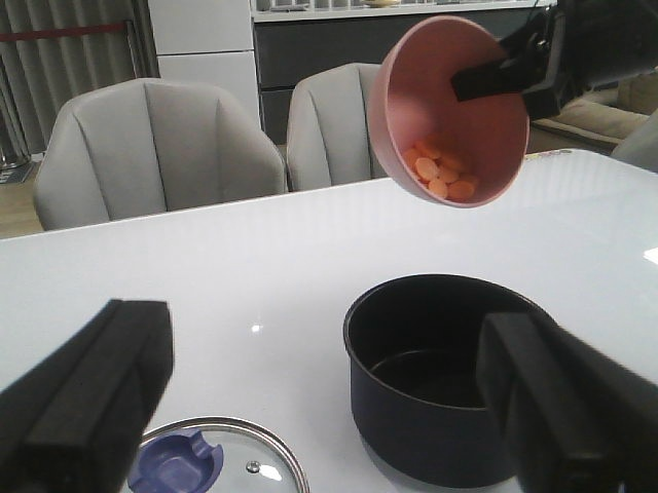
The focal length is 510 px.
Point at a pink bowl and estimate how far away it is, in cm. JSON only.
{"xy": [414, 105], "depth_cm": 41.3}
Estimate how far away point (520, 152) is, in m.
0.39
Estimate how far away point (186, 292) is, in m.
0.62
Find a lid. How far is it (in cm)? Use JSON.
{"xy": [199, 454], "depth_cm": 34.9}
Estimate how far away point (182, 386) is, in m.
0.48
